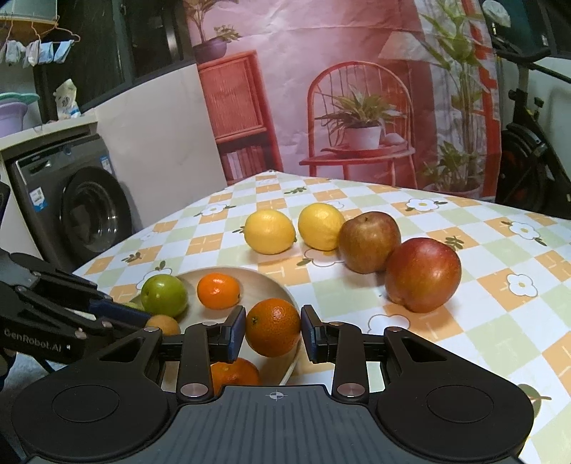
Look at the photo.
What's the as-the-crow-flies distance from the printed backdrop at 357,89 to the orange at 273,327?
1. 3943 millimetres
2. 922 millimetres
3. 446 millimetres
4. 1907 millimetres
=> 2
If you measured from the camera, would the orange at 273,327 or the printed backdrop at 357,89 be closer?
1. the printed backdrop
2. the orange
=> 2
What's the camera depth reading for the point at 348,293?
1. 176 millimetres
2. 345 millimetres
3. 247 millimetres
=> 3
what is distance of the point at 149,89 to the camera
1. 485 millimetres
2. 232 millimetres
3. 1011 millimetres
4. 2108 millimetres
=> 3
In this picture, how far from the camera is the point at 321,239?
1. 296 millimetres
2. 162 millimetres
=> 1
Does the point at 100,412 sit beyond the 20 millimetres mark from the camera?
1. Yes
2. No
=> 1
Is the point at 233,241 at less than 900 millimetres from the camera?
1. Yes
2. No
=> 1
